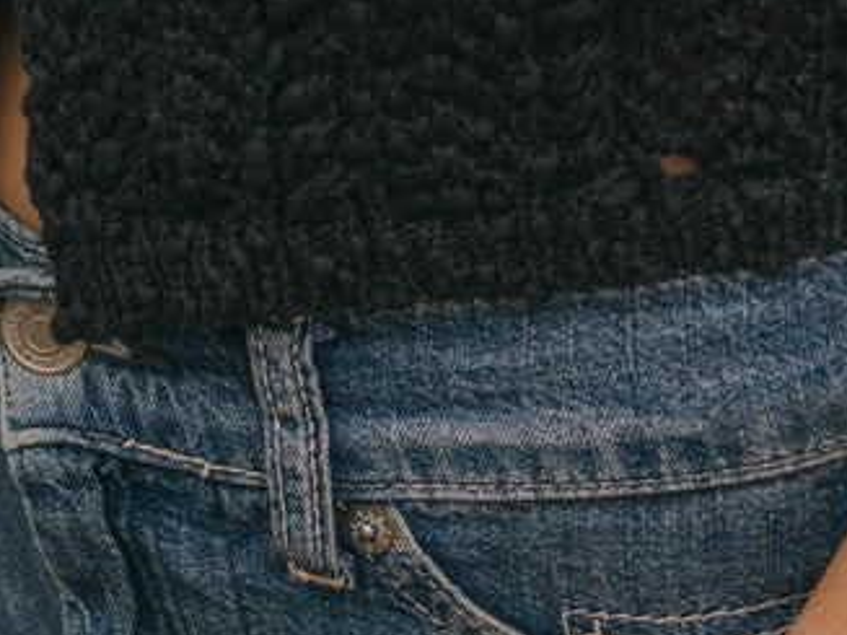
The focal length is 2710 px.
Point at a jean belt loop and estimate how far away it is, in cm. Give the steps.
Position in the image: (296, 452)
Endpoints: (278, 327), (317, 584)
Size in pixels = √((317 − 278)² + (584 − 327)²) = 260 px
True size ≈ 4.8 cm
Depth = focal length × true size ÷ size in pixels = 2710 × 4.8 ÷ 260 = 50.0 cm
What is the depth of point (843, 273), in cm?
49.5
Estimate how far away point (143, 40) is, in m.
0.493
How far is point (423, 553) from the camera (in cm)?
50.8
